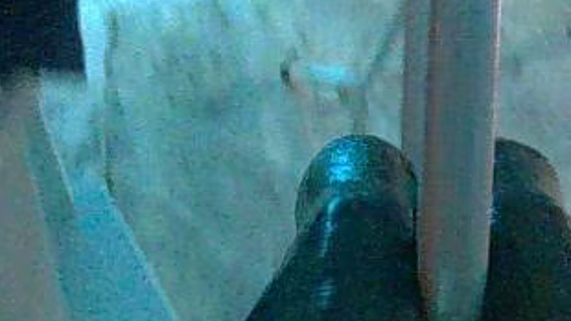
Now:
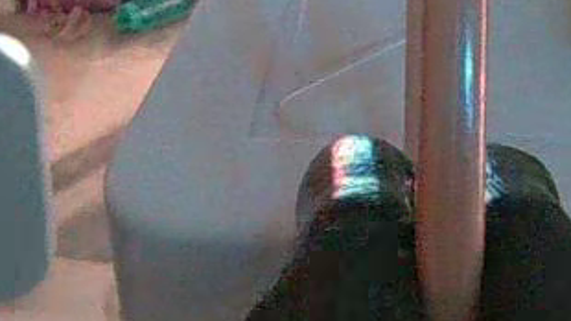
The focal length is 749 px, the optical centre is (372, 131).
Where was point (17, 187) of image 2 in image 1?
out of view
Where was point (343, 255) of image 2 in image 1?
on the gripper
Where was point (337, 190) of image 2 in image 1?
on the gripper
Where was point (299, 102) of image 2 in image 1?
out of view
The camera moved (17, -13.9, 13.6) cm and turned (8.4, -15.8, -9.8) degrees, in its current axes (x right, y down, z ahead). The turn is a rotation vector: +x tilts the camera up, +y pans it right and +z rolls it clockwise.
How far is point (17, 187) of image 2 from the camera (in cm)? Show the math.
Match in image 1: out of view, so can't triangulate
Depth by eye ≈ 47.0 cm
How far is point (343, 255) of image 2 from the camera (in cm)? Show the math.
Match in image 1: it moves with the camera, so can't triangulate
Depth by eye ≈ 6.7 cm
